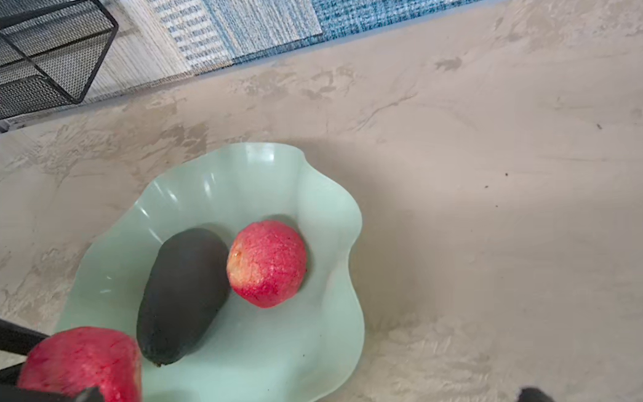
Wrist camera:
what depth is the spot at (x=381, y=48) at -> I'd say 424 mm.
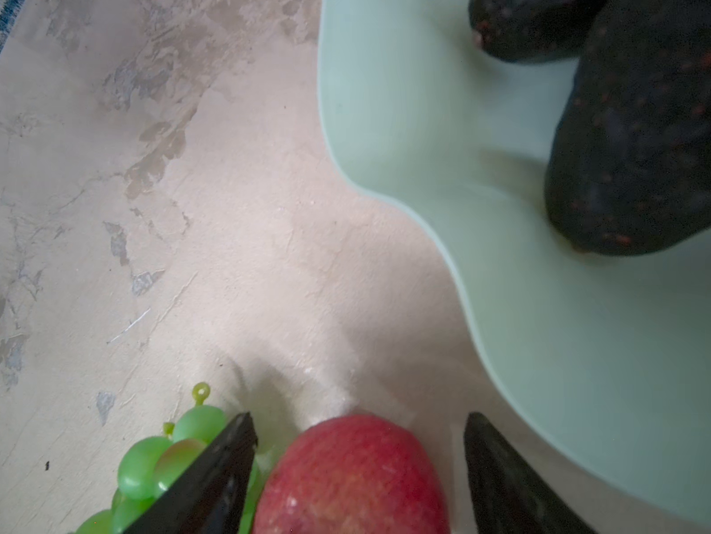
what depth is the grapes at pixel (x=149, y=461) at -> I'd say 109 mm.
